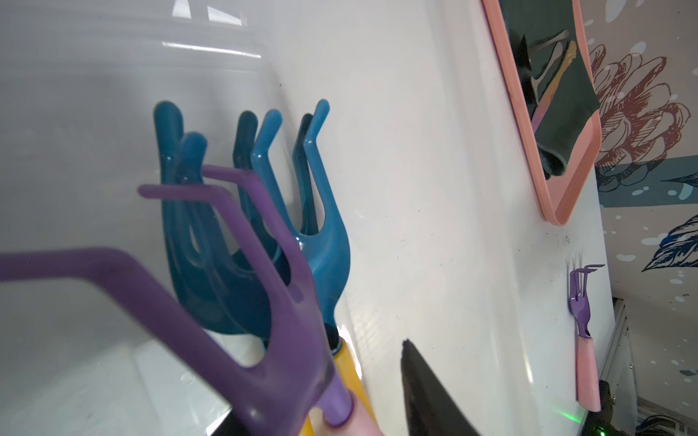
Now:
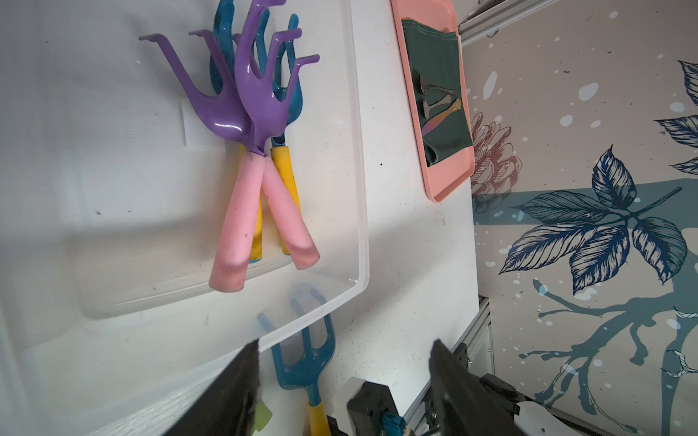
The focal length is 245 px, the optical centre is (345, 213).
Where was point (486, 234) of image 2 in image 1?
[617, 219]
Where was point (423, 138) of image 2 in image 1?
[535, 139]
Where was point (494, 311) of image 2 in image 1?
[634, 317]
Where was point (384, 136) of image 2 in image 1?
[481, 169]
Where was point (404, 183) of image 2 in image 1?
[515, 220]
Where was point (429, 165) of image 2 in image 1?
[548, 177]
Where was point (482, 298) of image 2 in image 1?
[616, 301]
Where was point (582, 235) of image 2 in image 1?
out of view
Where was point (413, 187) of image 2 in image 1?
[527, 217]
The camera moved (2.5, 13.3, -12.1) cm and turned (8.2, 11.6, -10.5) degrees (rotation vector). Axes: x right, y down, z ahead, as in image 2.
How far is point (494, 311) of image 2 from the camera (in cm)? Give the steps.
Same point in image 1: (634, 317)
Lens distortion: small
Corrected for the turn = (634, 317) rotated by (-8.2, -11.6, 10.5) degrees = (531, 380)
Disparity in y = 380 - 311 = 69 px
Pixels from centre = 380 - 213 = 167 px
Depth = (focal length * move down - pixels from centre * move ahead) / disparity = (245 * 13.3 - 167 * (-12.1)) / 69 = (3258.5 - (-2020.7)) / 69 = 5279.2 / 69 = 76.5 cm
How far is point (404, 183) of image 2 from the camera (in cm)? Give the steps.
Same point in image 1: (515, 220)
Lens distortion: small
Corrected for the turn = (515, 220) rotated by (-8.2, -11.6, 10.5) degrees = (446, 277)
Disparity in y = 277 - 183 = 94 px
Pixels from centre = 277 - 213 = 64 px
Depth = (focal length * move down - pixels from centre * move ahead) / disparity = (245 * 13.3 - 64 * (-12.1)) / 94 = (3258.5 - (-774.4)) / 94 = 4032.9 / 94 = 42.9 cm
